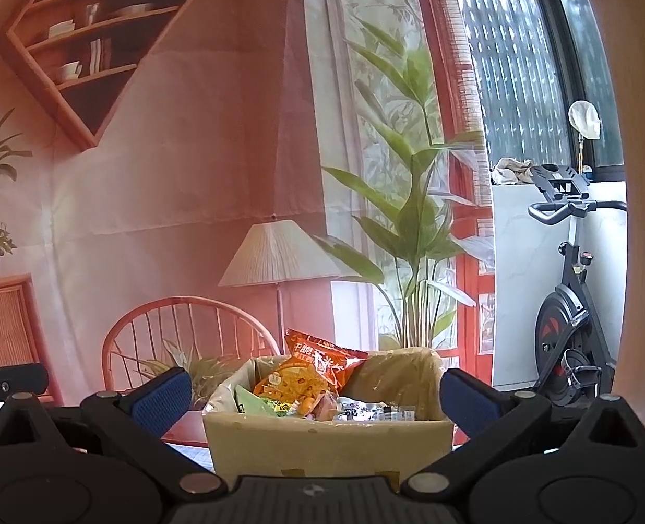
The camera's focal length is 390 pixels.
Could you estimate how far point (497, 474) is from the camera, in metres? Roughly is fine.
0.05
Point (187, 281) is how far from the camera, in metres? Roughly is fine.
0.74
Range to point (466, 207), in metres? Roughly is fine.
0.81
